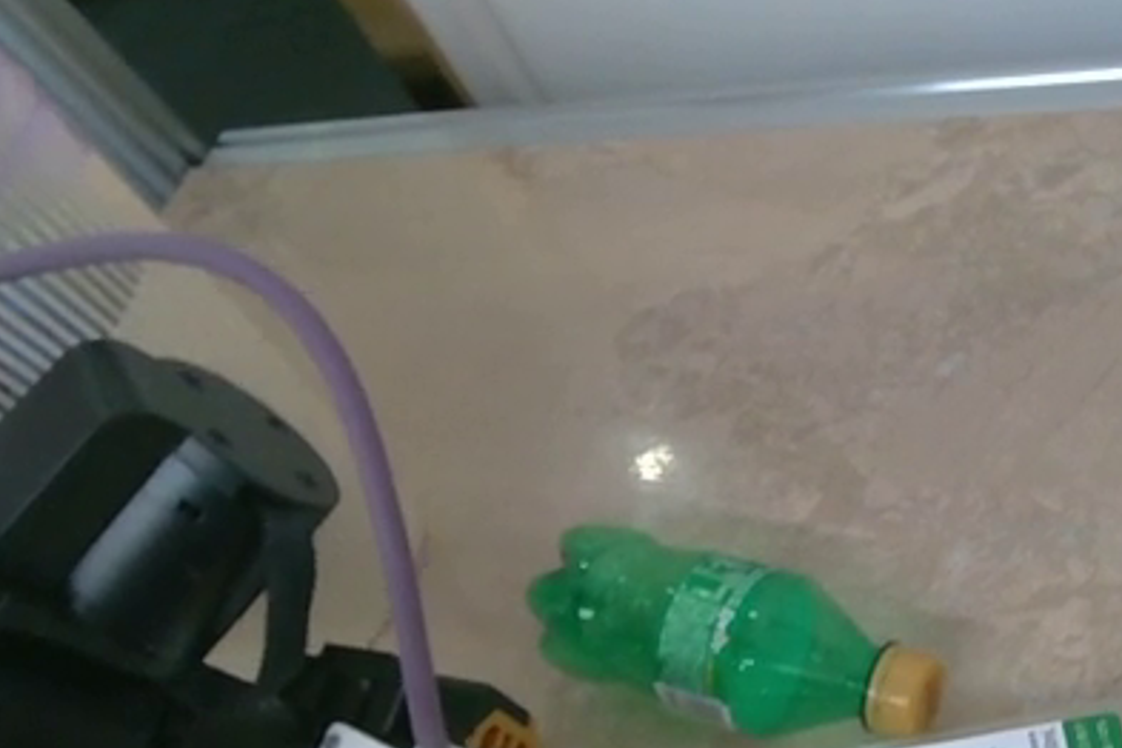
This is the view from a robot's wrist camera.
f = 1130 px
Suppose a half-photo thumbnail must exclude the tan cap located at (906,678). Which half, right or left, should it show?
left
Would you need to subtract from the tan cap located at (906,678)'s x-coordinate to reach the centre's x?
yes
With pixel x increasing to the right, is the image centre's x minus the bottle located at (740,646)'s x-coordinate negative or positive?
negative
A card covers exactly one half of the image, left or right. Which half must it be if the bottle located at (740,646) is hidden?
right
